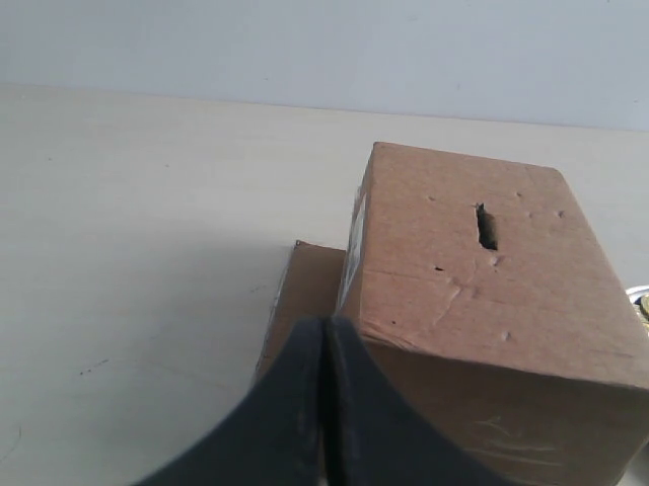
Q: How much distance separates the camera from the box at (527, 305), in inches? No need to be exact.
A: 9 inches
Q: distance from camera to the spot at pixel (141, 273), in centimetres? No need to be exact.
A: 38 centimetres
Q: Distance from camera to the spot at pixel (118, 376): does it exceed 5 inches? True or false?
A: True
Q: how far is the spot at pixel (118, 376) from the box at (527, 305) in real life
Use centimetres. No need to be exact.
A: 24 centimetres
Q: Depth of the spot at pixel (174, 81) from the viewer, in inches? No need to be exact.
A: 25 inches
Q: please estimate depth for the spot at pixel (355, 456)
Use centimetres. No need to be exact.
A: 6 centimetres
